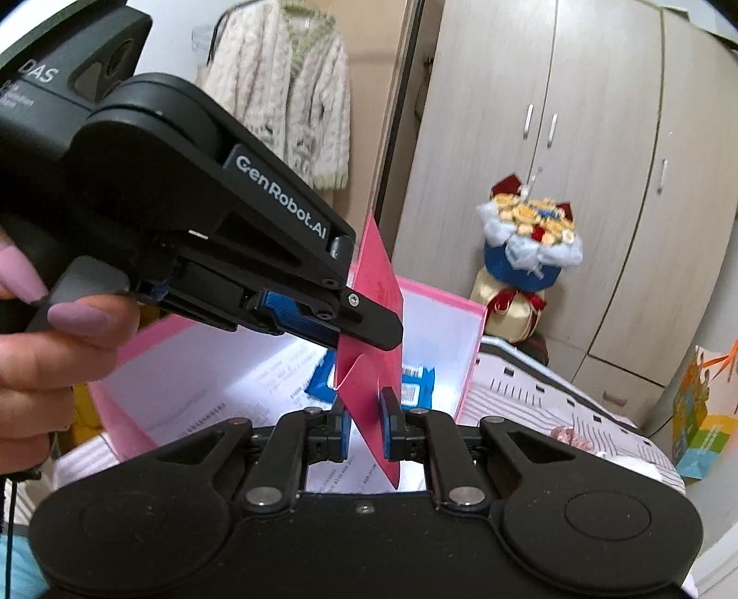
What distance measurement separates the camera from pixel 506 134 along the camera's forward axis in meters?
0.809

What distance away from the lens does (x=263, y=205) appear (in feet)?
0.244

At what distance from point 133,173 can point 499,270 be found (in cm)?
77.0

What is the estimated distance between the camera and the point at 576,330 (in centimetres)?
90.3

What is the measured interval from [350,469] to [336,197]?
115.9 cm

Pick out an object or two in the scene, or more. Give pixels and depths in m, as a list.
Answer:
- wardrobe (600, 161): 0.708 m

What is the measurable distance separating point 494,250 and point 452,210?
0.300 metres

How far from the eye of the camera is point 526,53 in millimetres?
678

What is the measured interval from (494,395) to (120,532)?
0.416 metres

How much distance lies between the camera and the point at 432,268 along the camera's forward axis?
106.0cm

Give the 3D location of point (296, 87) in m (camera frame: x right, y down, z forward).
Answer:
(-0.209, -0.715, 0.870)

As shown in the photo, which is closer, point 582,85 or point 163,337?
point 163,337

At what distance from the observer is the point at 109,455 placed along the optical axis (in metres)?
0.214

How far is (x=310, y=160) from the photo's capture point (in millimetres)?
1042

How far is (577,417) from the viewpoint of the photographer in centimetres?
39.0

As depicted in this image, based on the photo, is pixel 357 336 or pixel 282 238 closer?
pixel 282 238

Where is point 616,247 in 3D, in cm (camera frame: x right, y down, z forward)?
(71.2, -20.5, 76.6)

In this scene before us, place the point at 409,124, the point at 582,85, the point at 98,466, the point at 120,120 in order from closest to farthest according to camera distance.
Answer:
1. the point at 120,120
2. the point at 98,466
3. the point at 582,85
4. the point at 409,124
